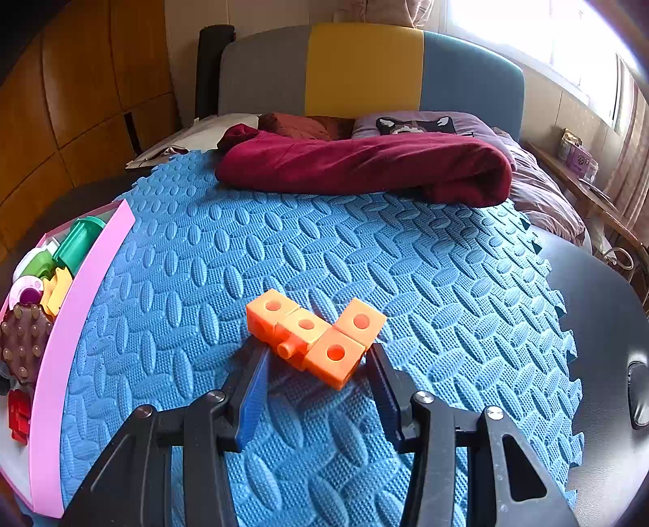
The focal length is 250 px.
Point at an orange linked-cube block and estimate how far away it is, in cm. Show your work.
Location: (269, 308)
Endpoints: (255, 336), (281, 294)
Size in the image = √((281 - 255)² + (336 - 294)²) = 49 px
Actual size ≈ 2.6 cm
Distance = focal length × actual size / size in the image = 250 × 2.6 / 49 = 13.3 cm
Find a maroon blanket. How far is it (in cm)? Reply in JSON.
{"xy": [454, 169], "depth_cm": 18.4}
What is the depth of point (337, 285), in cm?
15.9
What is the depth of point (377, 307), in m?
0.148
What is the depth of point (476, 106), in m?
0.514
